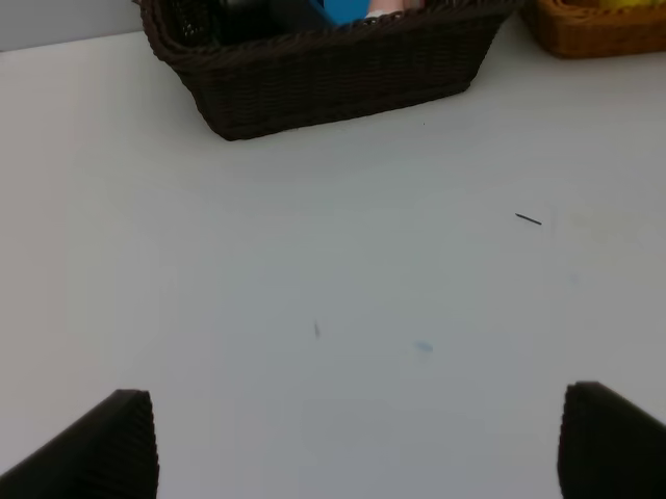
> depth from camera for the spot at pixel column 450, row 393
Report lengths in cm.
From the lens, the spot at pixel column 450, row 393 is about 40.0 cm away.
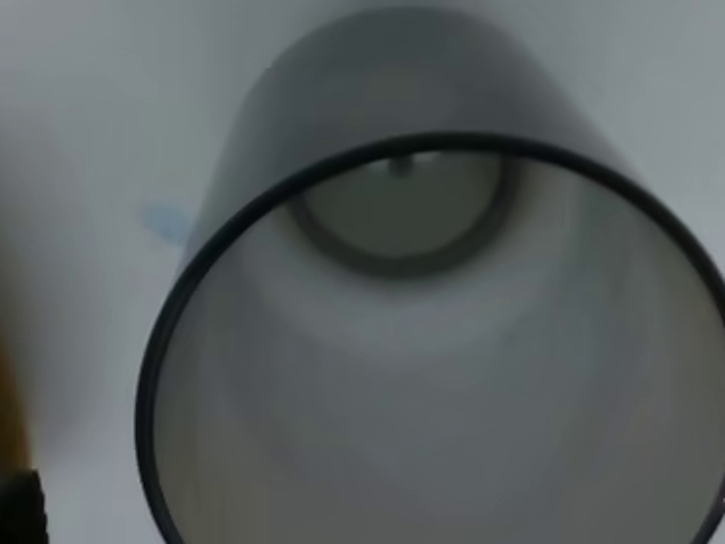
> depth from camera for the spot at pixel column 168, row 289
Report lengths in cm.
From the lens, the spot at pixel column 168, row 289 is about 24.3 cm away.
